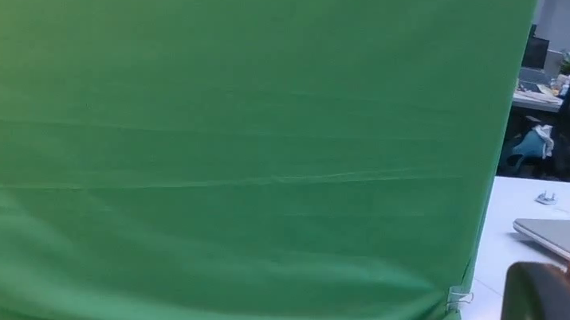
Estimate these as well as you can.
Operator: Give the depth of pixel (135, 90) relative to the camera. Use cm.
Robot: Around 62.9cm
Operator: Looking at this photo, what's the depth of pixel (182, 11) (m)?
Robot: Around 0.628m
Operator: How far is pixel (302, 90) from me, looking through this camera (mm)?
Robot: Around 718mm
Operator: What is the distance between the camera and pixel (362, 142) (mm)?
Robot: Around 780mm
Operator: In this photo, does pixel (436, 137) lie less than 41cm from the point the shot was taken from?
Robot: No
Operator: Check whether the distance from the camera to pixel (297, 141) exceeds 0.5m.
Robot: Yes
